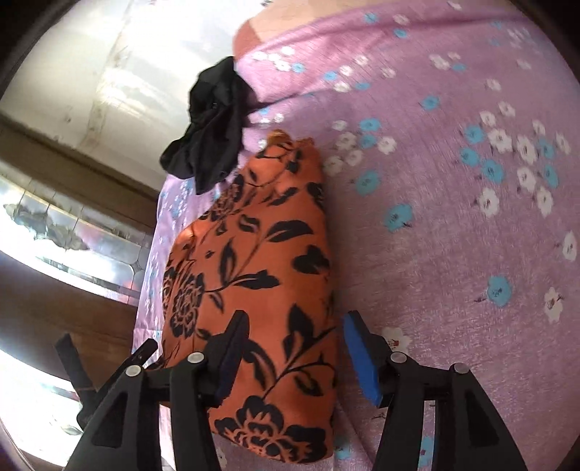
Which one is closer to the lens, the crumpled black garment at pixel (214,138) or the point at (213,245), in this image? the point at (213,245)
Tell me the distance from the camera to the point at (481,258). approximately 0.104 meters
how much farther is the point at (188,159) compared to the point at (328,267) approximately 0.258 meters
Depth reading at the point at (345,185)? approximately 0.195 meters
